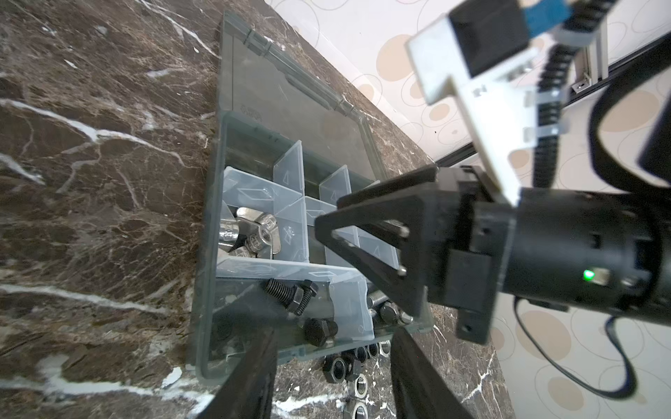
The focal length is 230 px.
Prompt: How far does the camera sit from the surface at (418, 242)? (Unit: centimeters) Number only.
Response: 11.5

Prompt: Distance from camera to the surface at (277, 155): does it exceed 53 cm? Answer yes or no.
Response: no

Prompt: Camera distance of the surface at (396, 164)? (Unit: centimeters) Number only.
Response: 57.2

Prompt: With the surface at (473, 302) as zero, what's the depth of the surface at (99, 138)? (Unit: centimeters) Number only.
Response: 7.2

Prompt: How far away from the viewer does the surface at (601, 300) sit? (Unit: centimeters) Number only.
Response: 10.6

